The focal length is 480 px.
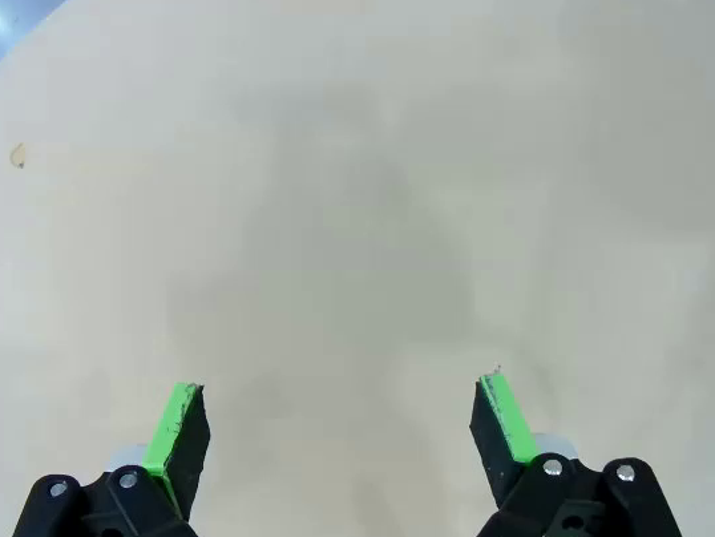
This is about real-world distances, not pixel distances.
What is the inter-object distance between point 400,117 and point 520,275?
0.106m

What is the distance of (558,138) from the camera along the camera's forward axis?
24.6 centimetres

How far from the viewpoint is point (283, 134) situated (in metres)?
0.256

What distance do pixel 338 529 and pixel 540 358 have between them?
14.1 centimetres

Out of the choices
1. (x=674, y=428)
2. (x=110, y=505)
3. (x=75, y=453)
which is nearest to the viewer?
(x=110, y=505)

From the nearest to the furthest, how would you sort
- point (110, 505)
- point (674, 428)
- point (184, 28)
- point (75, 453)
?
1. point (110, 505)
2. point (674, 428)
3. point (75, 453)
4. point (184, 28)

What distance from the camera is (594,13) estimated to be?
25.2 cm

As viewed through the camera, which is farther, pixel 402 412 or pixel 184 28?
pixel 184 28

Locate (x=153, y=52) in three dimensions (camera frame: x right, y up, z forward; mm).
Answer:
(-130, 138, 268)

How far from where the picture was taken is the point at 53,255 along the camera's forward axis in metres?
0.259

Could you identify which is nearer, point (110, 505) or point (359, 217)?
point (110, 505)

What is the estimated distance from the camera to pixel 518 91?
25.0cm

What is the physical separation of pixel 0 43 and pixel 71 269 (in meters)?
1.765

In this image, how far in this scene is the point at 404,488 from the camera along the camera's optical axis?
0.235 metres

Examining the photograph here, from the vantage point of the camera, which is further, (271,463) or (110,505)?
(271,463)

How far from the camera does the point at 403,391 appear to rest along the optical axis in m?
0.239

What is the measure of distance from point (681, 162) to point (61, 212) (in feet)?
1.253

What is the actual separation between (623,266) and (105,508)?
257 millimetres

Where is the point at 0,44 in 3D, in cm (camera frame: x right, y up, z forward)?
(-132.4, 82.7, 129.9)

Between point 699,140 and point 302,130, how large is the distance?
245 millimetres

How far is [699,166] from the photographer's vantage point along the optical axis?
23.9cm

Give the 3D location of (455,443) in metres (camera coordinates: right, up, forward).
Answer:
(0.051, -0.090, 0.235)

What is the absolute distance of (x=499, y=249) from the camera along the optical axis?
9.57 inches
